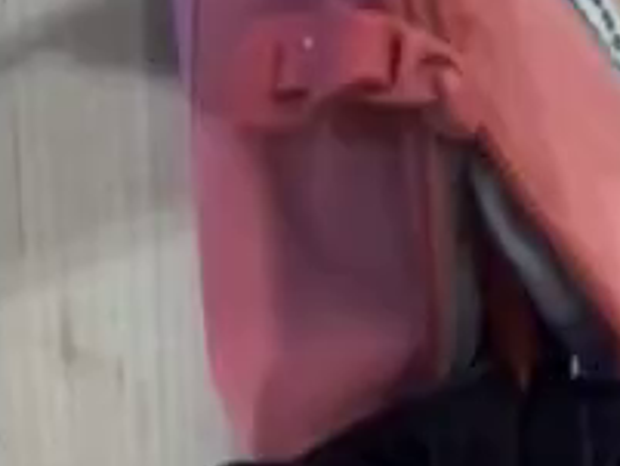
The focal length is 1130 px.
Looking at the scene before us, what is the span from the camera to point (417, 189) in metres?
0.191

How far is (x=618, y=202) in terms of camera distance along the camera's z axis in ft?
0.620

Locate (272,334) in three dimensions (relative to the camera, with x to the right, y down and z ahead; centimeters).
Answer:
(-0.6, 1.9, 20.9)

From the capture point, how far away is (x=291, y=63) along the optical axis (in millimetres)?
196

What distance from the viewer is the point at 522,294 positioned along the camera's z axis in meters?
0.189

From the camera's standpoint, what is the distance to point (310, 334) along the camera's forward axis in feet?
0.668

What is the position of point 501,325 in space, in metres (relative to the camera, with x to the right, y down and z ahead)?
(0.033, 0.016, 0.191)

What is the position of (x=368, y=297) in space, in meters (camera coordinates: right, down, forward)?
(0.010, 0.011, 0.197)

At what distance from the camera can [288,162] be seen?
203 millimetres

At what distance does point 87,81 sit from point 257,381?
0.086 m

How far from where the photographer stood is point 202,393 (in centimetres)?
27.5

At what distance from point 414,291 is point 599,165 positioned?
0.126 ft

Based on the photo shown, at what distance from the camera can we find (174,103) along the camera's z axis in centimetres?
26.1

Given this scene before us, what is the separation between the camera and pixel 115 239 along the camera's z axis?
0.268 m

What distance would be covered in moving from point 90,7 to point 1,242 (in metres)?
0.056
